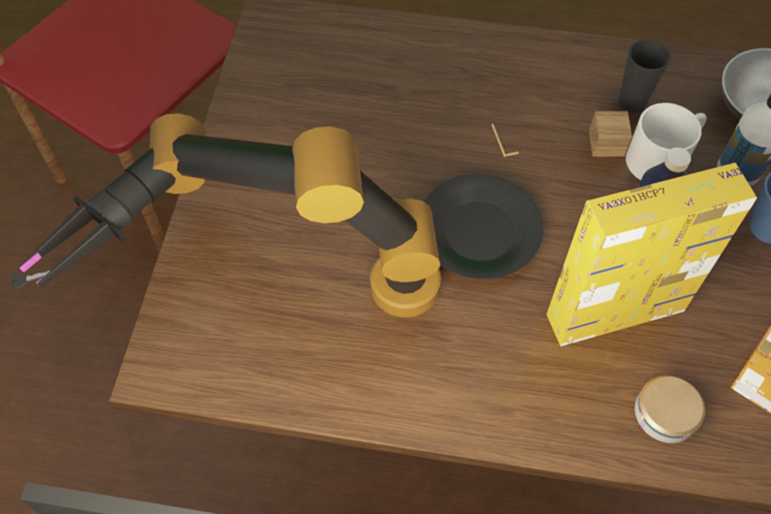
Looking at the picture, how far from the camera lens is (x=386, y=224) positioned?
3.598 feet

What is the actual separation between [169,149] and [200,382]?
0.320 metres

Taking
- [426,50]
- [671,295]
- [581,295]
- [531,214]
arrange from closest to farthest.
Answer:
[581,295], [671,295], [531,214], [426,50]

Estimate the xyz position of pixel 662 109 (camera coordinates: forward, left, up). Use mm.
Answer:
(1367, -426, 226)

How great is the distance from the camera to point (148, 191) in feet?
3.970

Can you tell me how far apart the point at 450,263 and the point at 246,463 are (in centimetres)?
95.2

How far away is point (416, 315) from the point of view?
4.148 feet

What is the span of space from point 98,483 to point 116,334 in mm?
370

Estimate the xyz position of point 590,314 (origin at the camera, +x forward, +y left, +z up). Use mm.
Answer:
(1178, -272, -76)

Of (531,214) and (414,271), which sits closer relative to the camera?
(414,271)

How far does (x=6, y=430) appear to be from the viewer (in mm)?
2059

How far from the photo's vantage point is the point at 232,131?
143.8 cm

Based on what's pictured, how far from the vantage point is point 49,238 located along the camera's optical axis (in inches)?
46.53

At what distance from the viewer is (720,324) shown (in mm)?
1264

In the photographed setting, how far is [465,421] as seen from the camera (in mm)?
1190

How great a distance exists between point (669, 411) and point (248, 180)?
61.9cm

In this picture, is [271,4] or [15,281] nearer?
[15,281]
